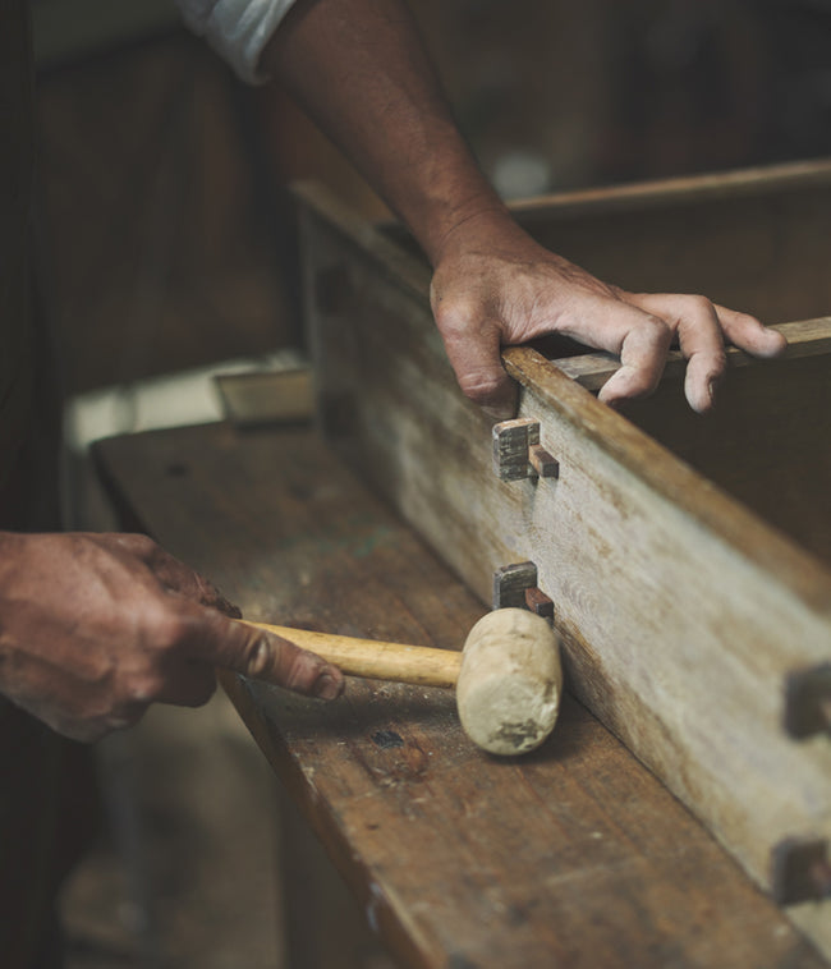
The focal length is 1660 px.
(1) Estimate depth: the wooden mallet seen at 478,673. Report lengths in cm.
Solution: roughly 78.1 centimeters
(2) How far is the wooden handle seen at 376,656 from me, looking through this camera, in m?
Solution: roughly 0.826 meters
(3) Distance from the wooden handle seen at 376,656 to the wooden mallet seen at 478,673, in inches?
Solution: roughly 2.6 inches
